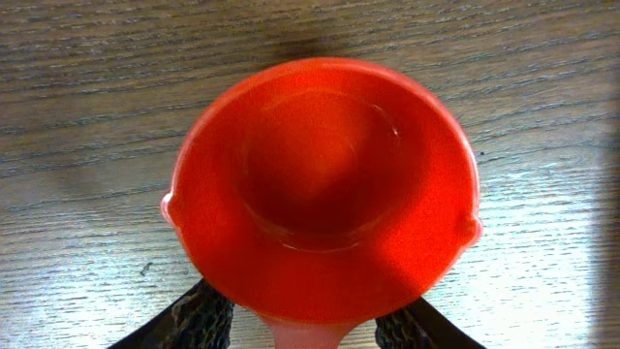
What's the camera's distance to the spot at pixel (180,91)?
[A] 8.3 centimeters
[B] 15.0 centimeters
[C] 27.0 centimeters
[A]

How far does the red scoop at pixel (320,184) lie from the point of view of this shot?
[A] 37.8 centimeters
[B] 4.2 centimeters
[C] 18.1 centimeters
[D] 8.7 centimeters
[D]

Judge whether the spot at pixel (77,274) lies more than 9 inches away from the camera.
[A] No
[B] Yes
[A]

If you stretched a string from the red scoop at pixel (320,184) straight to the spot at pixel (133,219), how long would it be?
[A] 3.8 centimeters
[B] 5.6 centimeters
[B]

